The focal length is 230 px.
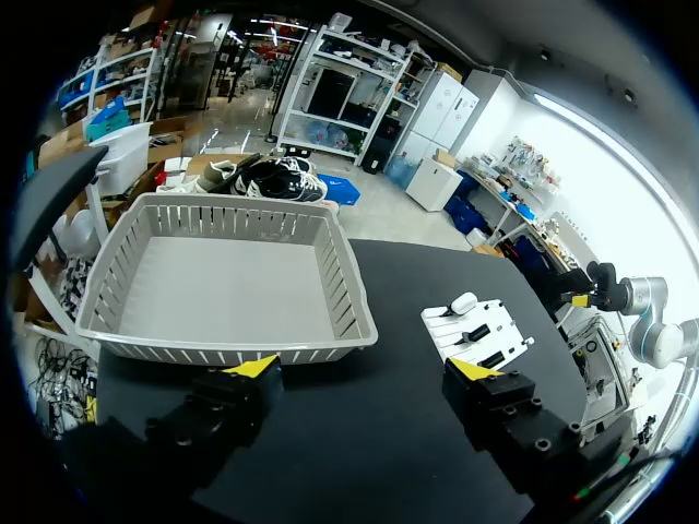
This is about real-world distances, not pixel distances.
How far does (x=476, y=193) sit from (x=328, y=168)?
7.692 ft

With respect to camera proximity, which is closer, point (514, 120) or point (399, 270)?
point (399, 270)

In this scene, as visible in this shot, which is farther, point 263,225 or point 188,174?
point 188,174

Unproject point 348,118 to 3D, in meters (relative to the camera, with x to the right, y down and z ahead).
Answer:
(-0.221, -2.085, 2.554)

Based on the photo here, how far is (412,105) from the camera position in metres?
2.505

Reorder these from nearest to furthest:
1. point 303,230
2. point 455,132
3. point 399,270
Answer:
point 303,230 < point 399,270 < point 455,132

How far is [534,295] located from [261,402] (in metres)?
0.958

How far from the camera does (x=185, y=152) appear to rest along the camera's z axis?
1.637 m

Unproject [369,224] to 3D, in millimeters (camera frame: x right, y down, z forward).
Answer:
(37, -460, 2062)

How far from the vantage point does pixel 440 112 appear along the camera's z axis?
2.592 meters

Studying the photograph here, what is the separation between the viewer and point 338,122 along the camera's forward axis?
2.473m

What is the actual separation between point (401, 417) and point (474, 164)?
359.3 centimetres

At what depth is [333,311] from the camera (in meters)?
0.312

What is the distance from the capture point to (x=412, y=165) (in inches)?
118.22

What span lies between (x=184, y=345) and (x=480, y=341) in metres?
0.463

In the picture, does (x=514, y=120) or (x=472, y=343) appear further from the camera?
(x=514, y=120)

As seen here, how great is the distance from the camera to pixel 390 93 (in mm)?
2302

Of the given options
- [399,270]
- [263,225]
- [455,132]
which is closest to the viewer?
[263,225]

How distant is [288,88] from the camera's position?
215.6 cm

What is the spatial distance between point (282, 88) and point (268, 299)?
334.8cm

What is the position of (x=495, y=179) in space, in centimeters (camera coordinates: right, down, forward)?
(202.5, -149.1, 296.8)

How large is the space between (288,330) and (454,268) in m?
0.443

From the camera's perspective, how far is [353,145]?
2.912 m
